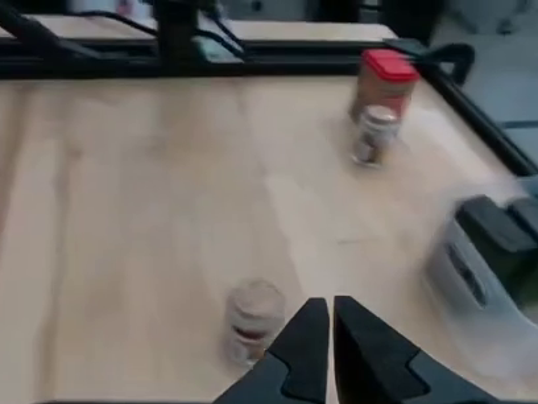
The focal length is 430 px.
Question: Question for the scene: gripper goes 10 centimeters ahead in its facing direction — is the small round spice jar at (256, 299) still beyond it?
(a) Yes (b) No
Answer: a

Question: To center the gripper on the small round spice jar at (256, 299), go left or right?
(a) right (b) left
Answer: b

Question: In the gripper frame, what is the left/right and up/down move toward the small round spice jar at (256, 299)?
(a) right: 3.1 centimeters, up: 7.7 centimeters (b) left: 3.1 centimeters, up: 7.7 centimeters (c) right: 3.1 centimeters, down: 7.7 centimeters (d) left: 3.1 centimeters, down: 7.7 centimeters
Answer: d

